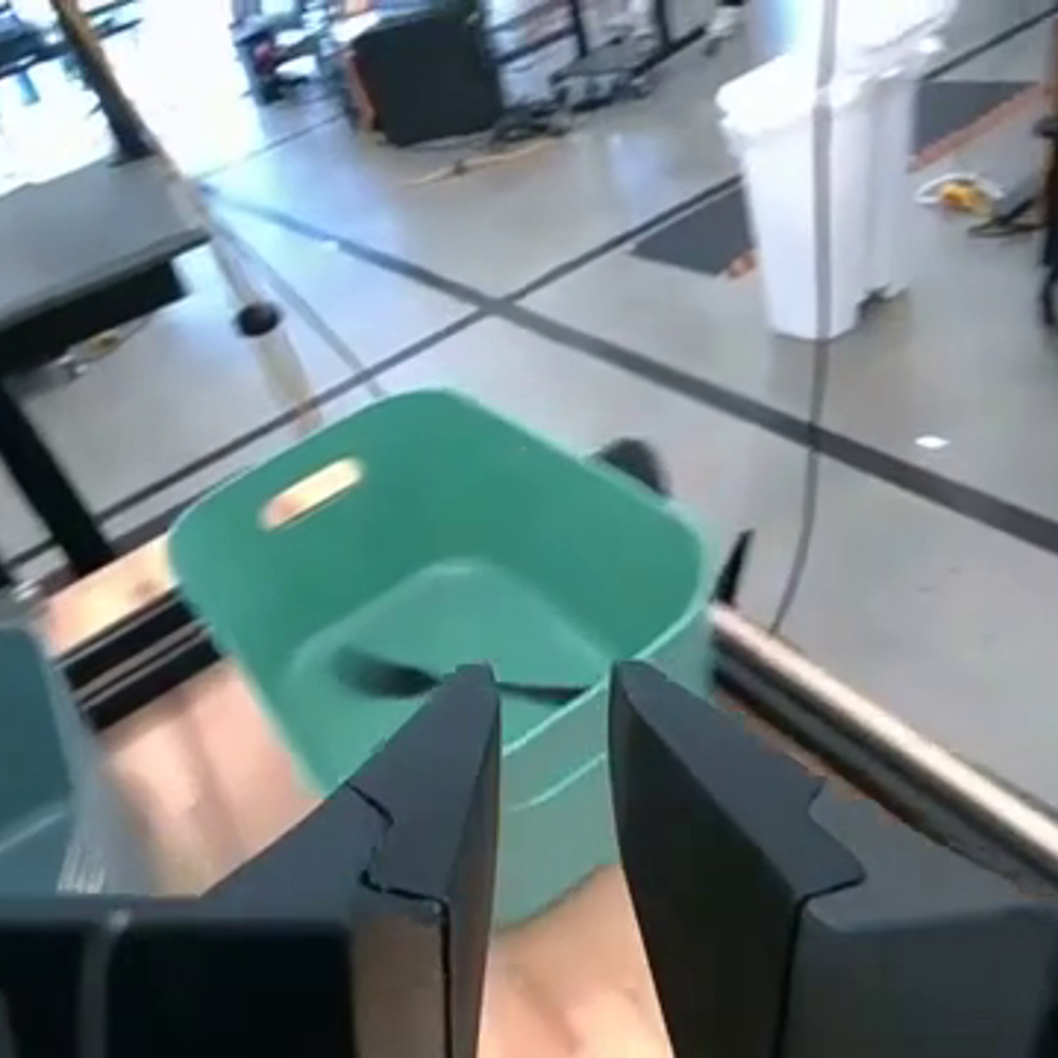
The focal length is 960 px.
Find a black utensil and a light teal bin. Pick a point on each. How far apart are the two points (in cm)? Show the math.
Black utensil: at (377, 677), depth ~ 53.8 cm
Light teal bin: at (430, 545), depth ~ 58.6 cm
Offset across the image ~ 7.9 cm
Depth offset = 58.6 - 53.8 = 4.8 cm
Total distance = sqrt(offset across the image**2 + depth offset**2) = sqrt(7.9**2 + 4.8**2) = 9.2 cm
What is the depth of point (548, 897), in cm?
39.2
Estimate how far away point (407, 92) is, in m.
4.450
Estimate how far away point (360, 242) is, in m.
3.751
